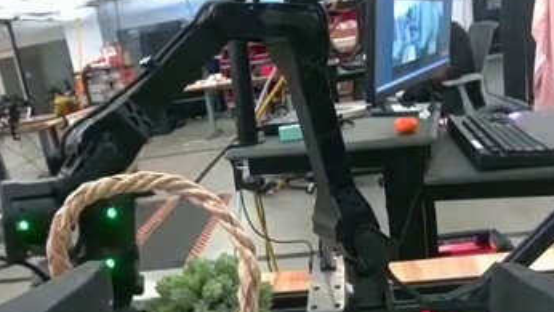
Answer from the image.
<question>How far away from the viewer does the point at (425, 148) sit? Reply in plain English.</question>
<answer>The distance between the lens and the point at (425, 148) is 104.1 cm.</answer>
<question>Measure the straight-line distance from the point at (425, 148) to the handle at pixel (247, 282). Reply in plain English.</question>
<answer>The distance separating the point at (425, 148) and the handle at pixel (247, 282) is roughly 83.0 cm.</answer>
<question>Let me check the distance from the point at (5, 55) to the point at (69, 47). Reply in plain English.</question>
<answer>As the crow flies, the point at (5, 55) to the point at (69, 47) is 59.1 cm.</answer>
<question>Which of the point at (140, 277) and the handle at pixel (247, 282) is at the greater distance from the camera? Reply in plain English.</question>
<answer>Ranking the point at (140, 277) and the handle at pixel (247, 282) by depth, the farther comes out as the point at (140, 277).</answer>
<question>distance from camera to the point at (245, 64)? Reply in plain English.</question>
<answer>The distance from the camera to the point at (245, 64) is 114.8 cm.</answer>
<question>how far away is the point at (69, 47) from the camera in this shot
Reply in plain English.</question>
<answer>The point at (69, 47) sits 513.1 cm from the camera.</answer>
